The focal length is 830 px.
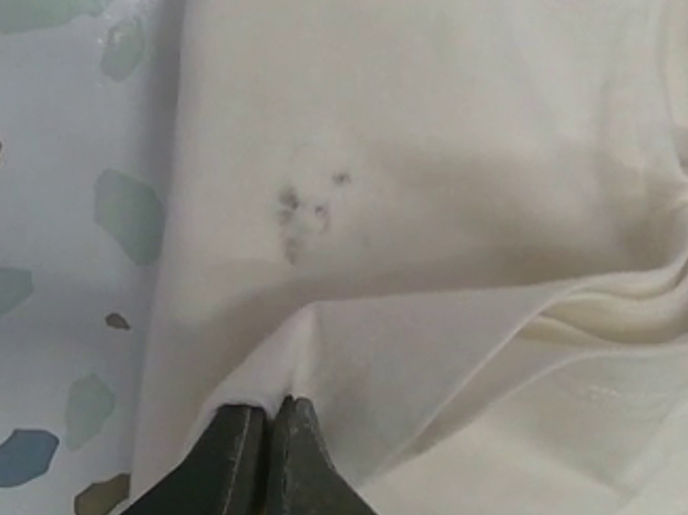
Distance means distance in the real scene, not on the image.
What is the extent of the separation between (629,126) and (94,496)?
14.2 centimetres

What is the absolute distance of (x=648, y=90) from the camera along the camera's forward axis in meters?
0.18

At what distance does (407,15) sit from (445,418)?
8.3 centimetres

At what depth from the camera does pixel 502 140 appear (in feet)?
0.58

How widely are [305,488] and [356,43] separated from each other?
0.09 m

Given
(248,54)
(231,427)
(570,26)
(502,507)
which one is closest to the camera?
(231,427)

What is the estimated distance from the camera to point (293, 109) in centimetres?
16.0

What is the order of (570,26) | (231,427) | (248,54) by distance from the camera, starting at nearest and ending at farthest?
(231,427), (248,54), (570,26)

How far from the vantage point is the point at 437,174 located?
0.17 meters

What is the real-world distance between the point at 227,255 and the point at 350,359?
3.2cm

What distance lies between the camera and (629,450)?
0.21 metres

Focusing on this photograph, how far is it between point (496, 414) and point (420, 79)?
7.8 cm

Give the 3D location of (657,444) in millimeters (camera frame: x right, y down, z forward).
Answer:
(79, 47, 210)

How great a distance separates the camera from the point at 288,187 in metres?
0.16

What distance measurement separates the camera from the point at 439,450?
0.618ft

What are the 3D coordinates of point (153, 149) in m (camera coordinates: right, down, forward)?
(-0.036, -0.020, 0.155)

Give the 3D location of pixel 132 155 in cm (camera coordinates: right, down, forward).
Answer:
(-4.0, -1.9, 15.4)

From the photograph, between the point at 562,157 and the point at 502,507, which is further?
the point at 502,507

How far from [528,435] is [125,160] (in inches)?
4.42

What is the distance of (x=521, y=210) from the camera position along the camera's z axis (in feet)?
0.60

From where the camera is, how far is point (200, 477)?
10.0 centimetres

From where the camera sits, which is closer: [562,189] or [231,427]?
[231,427]

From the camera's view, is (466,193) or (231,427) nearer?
(231,427)
